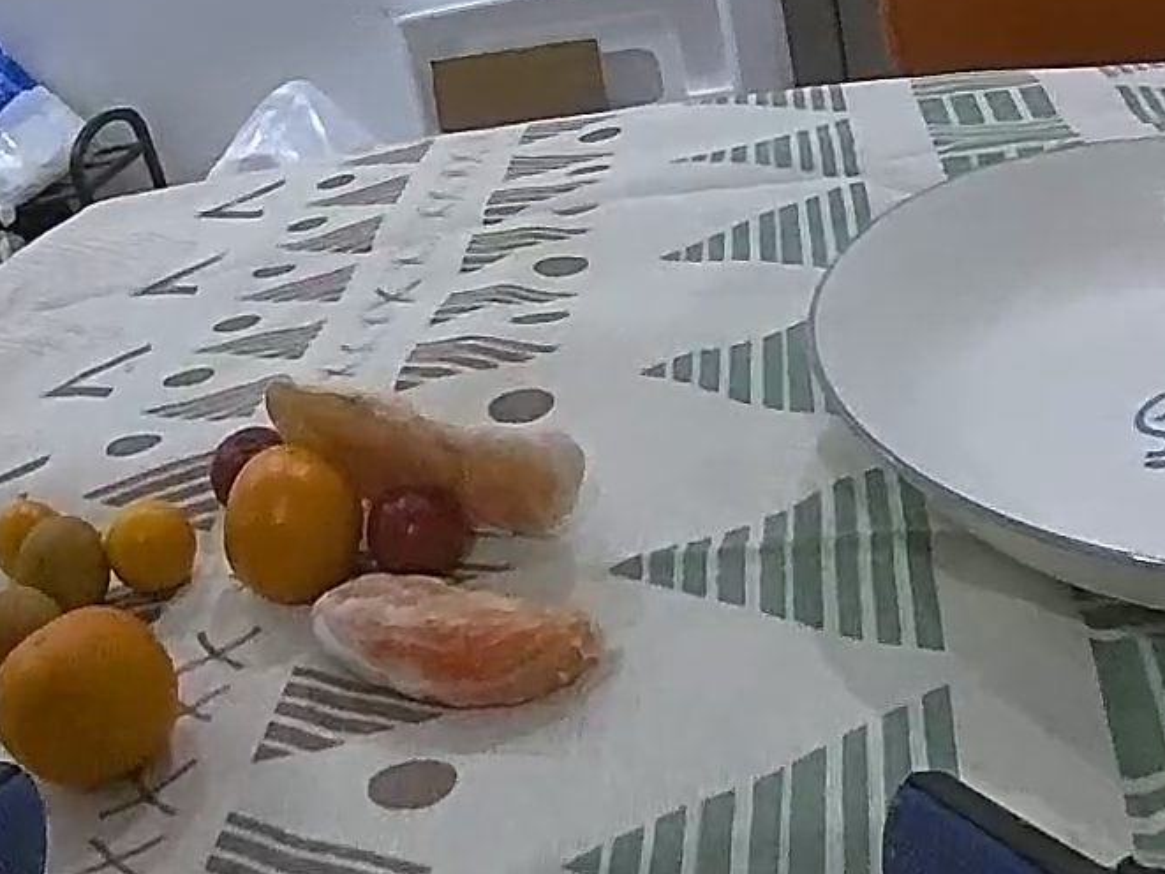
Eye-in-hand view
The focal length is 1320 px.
From the camera's view, the space between the small orange seen at (296, 511) and the pale elongated fruit seen at (522, 480) lies on which side of the small orange seen at (296, 511), right or left? right
Turn this photo 90° to the right: does the pale elongated fruit seen at (522, 480) end up above or below the small orange seen at (296, 511)? below
